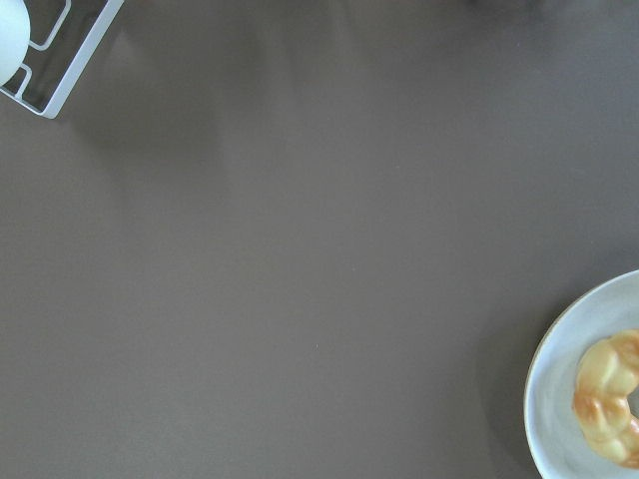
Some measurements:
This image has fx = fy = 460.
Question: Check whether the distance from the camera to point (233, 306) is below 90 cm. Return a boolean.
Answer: True

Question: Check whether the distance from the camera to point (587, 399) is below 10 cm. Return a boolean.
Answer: False

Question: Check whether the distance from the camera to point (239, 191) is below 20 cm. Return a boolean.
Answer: False

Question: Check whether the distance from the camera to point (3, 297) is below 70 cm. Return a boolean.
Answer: True

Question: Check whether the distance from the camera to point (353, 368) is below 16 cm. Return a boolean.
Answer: False

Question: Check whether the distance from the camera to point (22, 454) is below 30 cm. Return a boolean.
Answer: False

